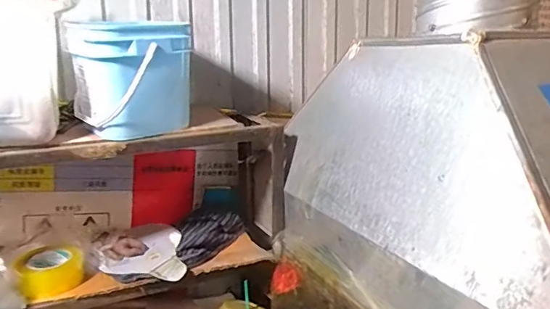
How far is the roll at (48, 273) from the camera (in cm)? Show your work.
Edge pixels: (13, 271), (84, 271)
True size ≈ 14.3 cm
Size in the image = 84 - 13 = 71 px
Focal length ≈ 480 px
Distance = focal length · true size / size in the image = 480 · 14.3 / 71 = 96.7 cm
